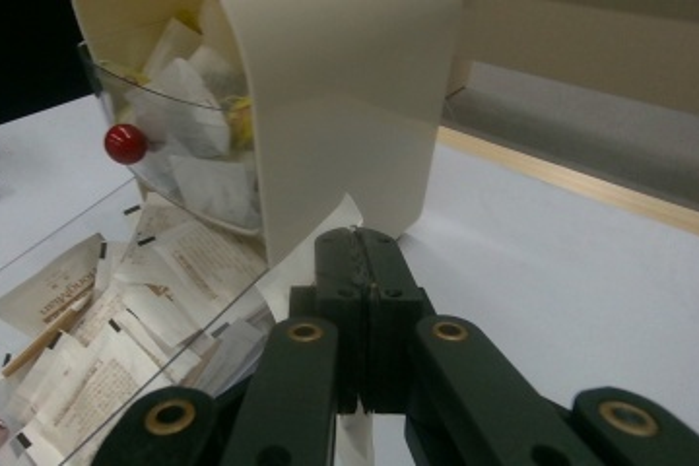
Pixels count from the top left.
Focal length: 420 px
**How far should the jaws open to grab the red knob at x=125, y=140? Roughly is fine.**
17 millimeters

